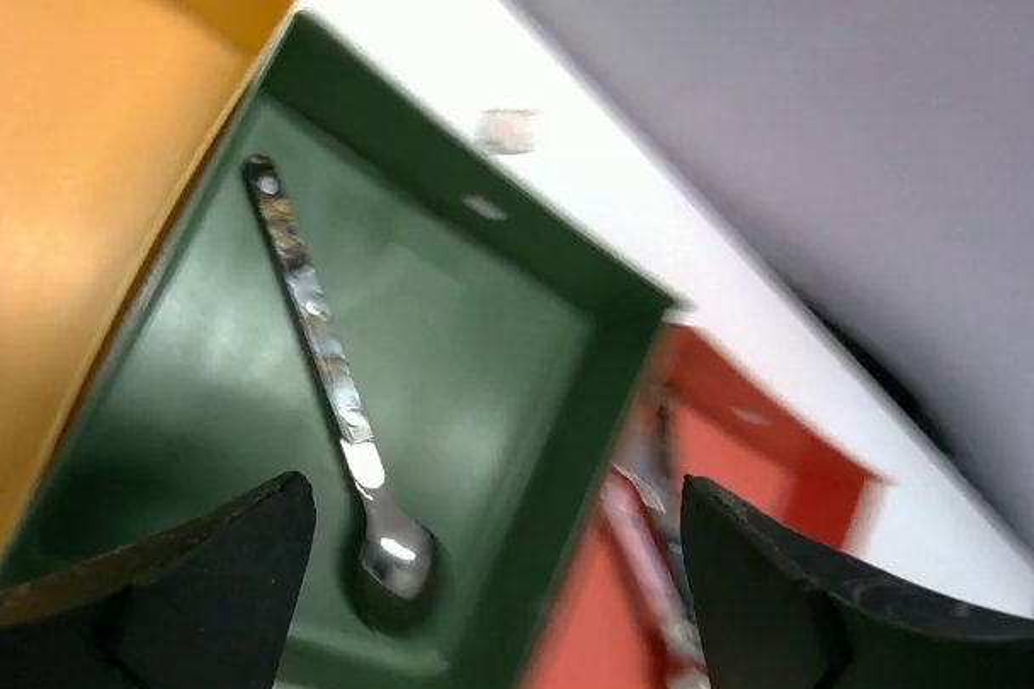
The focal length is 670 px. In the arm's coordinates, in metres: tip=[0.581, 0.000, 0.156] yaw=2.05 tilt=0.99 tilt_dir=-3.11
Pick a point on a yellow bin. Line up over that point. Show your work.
Yellow bin: pixel (89, 204)
Going straight down, the gripper lands at: (309, 446)
Gap right in the picture ≈ -0.075 m
Gap up in the picture ≈ 0.086 m
Picture right, in the arm's axes = (cos(yaw), sin(yaw)) = (cos(2.05), sin(2.05)) = (-0.461, 0.887)
Picture up, in the arm's axes = (-sin(yaw), cos(yaw)) = (-0.887, -0.461)
Move = gap right × picture right + gap up × picture up = -0.075 × (-0.461, 0.887) + 0.086 × (-0.887, -0.461) = (-0.042, -0.106) m
Goal = tip + move = (0.581, 0.000) + (-0.042, -0.106) = (0.539, -0.106) m
Length of the move = √((-0.042)² + (-0.106)²) = 0.114 m
Lined up already (within 0.02 m)? 0.114 ≥ 0.02, so no
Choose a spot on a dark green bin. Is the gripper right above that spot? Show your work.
Dark green bin: pixel (499, 325)
Going straight down, the gripper lands at: (309, 446)
Gap right in the picture ≈ 0.086 m
Gap up in the picture ≈ 0.053 m
Picture right, in the arm's axes = (cos(yaw), sin(yaw)) = (cos(2.05), sin(2.05)) = (-0.461, 0.887)
Picture up, in the arm's axes = (-sin(yaw), cos(yaw)) = (-0.887, -0.461)
Move = gap right × picture right + gap up × picture up = 0.086 × (-0.461, 0.887) + 0.053 × (-0.887, -0.461) = (-0.087, 0.052) m
Goal = tip + move = (0.581, 0.000) + (-0.087, 0.052) = (0.494, 0.052) m
Length of the move = √((-0.087)² + 0.052²) = 0.101 m
Lined up (within 0.02 m)? 0.101 ≥ 0.02, so no
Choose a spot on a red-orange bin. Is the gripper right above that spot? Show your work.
Red-orange bin: pixel (786, 478)
Going straight down, the gripper lands at: (309, 446)
Gap right in the picture ≈ 0.300 m
Gap up in the picture ≈ -0.033 m
Picture right, in the arm's axes = (cos(yaw), sin(yaw)) = (cos(2.05), sin(2.05)) = (-0.461, 0.887)
Picture up, in the arm's axes = (-sin(yaw), cos(yaw)) = (-0.887, -0.461)
Move = gap right × picture right + gap up × picture up = 0.300 × (-0.461, 0.887) + (-0.033) × (-0.887, -0.461) = (-0.109, 0.281) m
Goal = tip + move = (0.581, 0.000) + (-0.109, 0.281) = (0.472, 0.281) m
Length of the move = √((-0.109)² + 0.281²) = 0.301 m
Lined up (within 0.02 m)? 0.301 ≥ 0.02, so no
